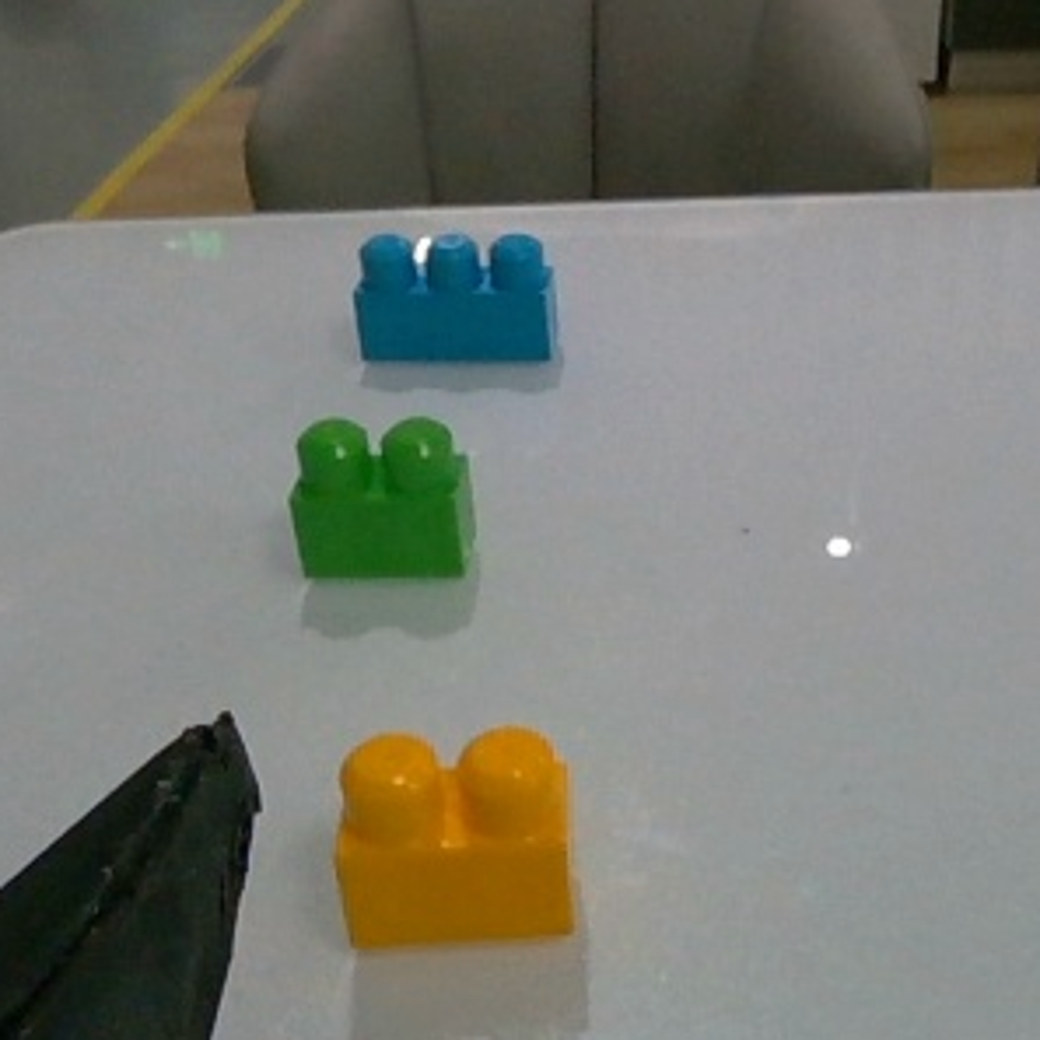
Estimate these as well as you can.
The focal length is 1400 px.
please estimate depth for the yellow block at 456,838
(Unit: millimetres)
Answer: 374 mm
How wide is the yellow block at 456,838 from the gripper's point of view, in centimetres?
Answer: 6.2 cm
